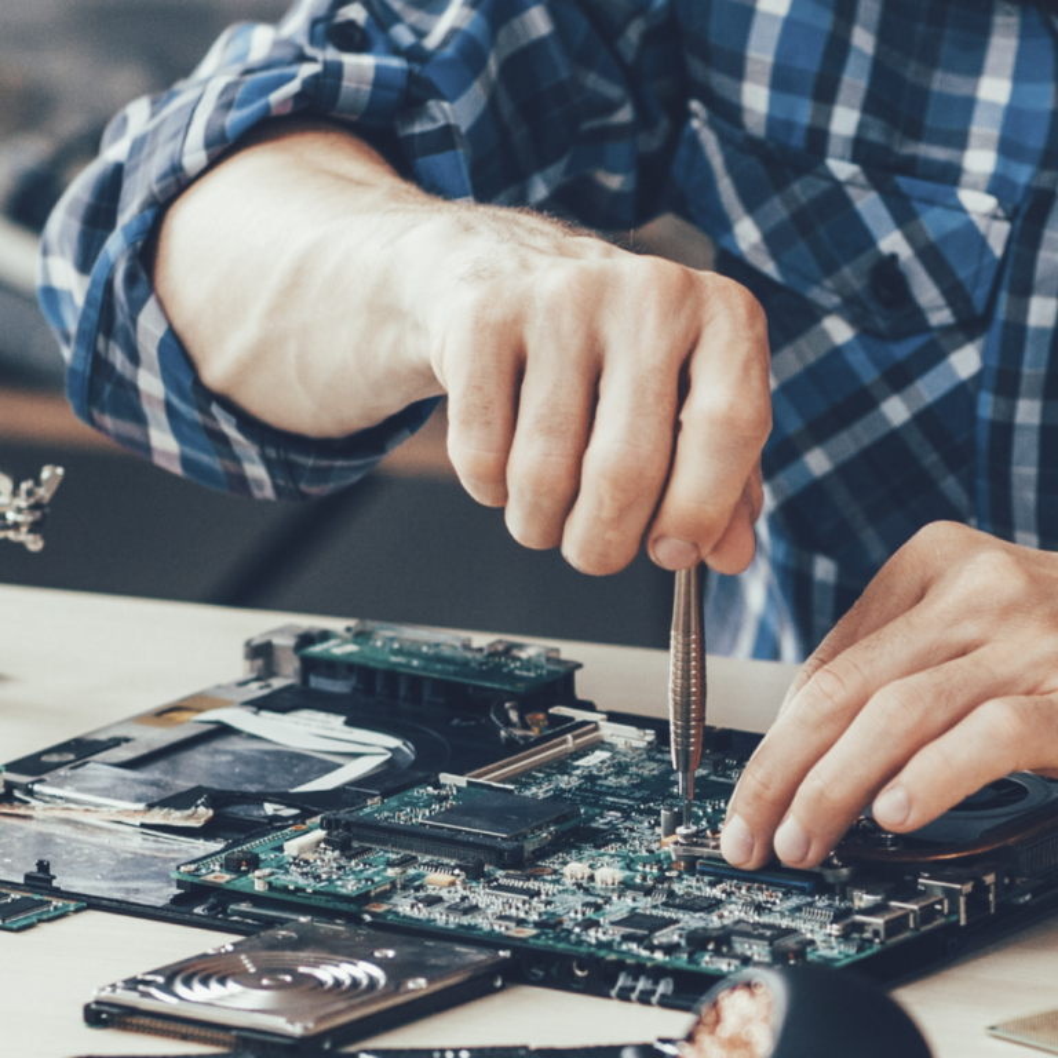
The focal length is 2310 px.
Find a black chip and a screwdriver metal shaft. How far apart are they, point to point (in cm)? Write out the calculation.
Black chip: pixel (503, 814), depth: about 59.4 cm
Screwdriver metal shaft: pixel (688, 682), depth: about 59.4 cm
Gap in the image plane: about 5.8 cm
Depth gap = 59.4 - 59.4 = 0.0 cm
Straight-line distance = sqrt(gap in the image plane^2 + depth gap^2) = sqrt(5.8^2 + 0.0^2) = 5.8 cm
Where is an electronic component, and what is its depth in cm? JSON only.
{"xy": [299, 988], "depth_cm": 52.4}
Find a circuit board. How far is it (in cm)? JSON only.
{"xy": [583, 875], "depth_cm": 57.4}
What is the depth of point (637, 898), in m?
0.56
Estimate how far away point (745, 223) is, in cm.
94.5
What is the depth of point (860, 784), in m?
0.58
